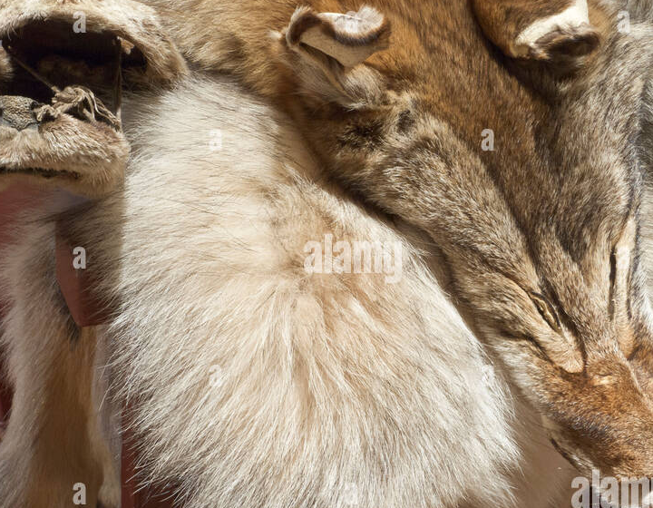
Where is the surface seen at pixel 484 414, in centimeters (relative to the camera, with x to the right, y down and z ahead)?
(14, 14, 62)

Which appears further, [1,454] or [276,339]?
[1,454]

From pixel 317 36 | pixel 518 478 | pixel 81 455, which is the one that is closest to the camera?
pixel 317 36

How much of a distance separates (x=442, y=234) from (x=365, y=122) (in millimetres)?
112

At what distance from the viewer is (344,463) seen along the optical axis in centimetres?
56

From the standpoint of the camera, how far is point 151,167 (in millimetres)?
604

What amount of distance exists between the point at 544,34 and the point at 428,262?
0.67 feet

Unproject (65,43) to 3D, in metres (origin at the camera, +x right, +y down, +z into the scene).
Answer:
(-0.20, -0.16, 0.55)

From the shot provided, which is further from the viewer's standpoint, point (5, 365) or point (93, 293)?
point (5, 365)

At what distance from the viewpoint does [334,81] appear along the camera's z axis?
0.57 m

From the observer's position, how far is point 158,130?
61 centimetres

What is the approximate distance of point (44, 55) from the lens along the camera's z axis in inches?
21.8

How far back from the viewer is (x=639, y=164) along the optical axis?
0.70 m

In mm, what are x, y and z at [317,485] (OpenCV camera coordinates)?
(-7, 187, 558)

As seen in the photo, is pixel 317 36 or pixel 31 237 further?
pixel 31 237

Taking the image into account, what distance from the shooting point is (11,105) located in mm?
493

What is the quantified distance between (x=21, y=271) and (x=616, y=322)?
1.89 ft

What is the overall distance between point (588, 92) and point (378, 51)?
19 cm

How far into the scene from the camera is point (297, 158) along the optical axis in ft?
2.02

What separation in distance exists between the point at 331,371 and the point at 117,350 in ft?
0.65

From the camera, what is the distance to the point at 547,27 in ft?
1.83

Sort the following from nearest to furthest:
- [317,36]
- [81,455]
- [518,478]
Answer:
1. [317,36]
2. [518,478]
3. [81,455]

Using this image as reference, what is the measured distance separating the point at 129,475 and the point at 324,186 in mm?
369
